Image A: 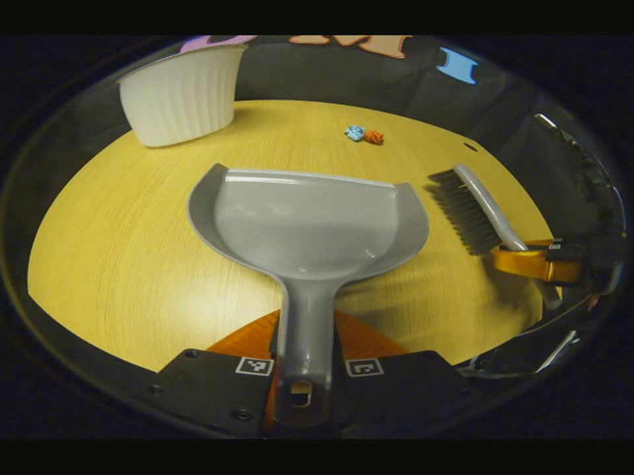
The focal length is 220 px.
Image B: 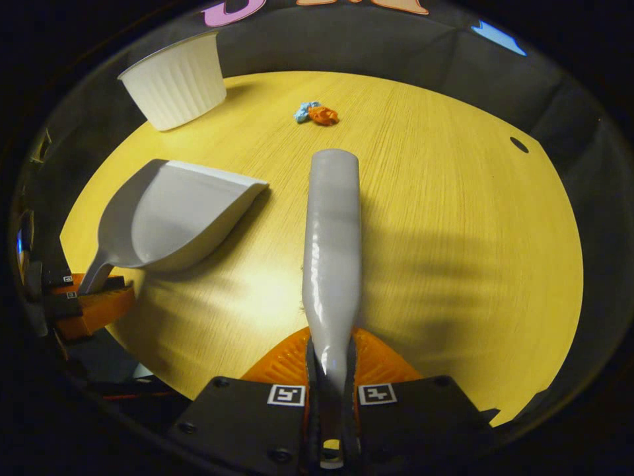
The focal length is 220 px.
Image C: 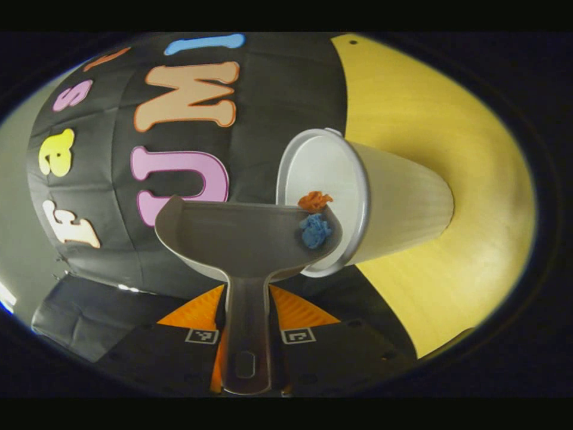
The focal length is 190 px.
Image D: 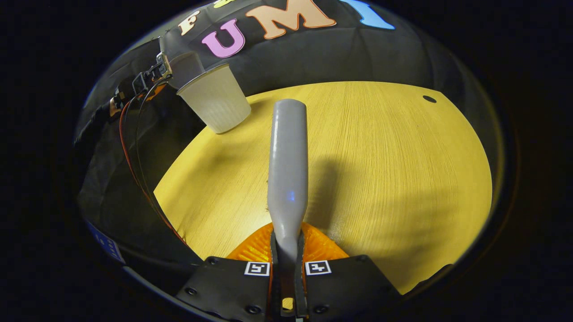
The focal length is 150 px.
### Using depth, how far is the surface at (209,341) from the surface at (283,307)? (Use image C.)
51 millimetres

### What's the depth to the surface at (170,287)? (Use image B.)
162 millimetres

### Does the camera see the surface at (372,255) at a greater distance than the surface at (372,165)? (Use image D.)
No

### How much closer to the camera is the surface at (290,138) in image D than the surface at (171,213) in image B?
81 millimetres

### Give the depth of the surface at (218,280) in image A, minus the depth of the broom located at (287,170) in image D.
59 millimetres

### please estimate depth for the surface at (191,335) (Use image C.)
57 millimetres

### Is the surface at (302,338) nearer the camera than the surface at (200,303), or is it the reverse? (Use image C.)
The surface at (302,338)

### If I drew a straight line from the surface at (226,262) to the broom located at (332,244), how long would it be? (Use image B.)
101 millimetres

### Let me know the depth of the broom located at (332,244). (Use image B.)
111 millimetres

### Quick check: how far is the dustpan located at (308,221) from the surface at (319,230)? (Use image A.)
16 millimetres

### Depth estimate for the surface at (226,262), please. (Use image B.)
167 millimetres

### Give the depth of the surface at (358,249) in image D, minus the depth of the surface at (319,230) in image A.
-78 millimetres

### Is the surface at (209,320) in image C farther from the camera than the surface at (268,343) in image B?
No

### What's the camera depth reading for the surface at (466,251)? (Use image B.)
155 millimetres

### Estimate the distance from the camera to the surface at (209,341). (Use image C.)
55 millimetres

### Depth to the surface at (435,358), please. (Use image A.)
66 millimetres

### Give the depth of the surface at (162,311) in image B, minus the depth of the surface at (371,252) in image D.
39 millimetres

